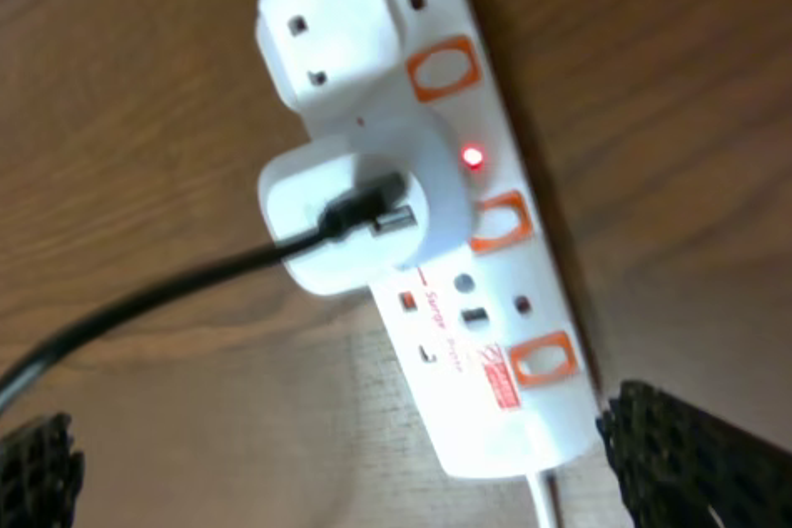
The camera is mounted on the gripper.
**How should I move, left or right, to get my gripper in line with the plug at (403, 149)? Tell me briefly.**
Easy: right.

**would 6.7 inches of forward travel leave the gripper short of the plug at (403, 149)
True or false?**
False.

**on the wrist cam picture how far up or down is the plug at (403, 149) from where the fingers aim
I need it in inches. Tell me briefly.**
Around 1.2 inches up, I think.

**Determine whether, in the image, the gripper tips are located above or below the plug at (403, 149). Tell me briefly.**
In the image, the gripper tips are below the plug at (403, 149).

